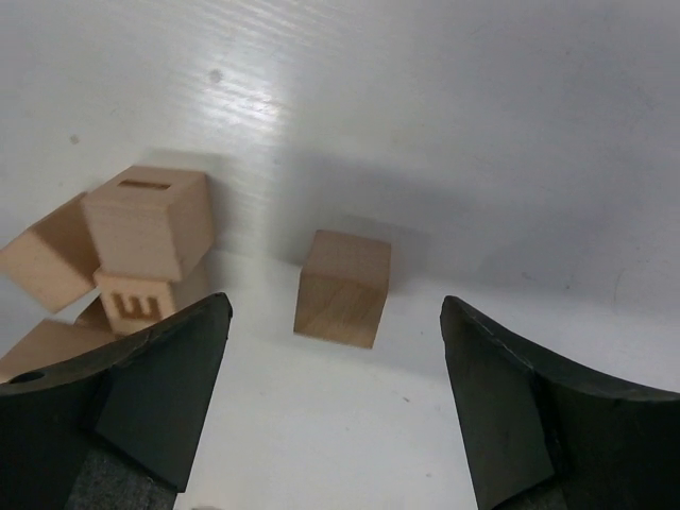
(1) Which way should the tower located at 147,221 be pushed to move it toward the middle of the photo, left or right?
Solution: right
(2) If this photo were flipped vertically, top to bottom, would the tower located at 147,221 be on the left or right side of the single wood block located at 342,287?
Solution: left
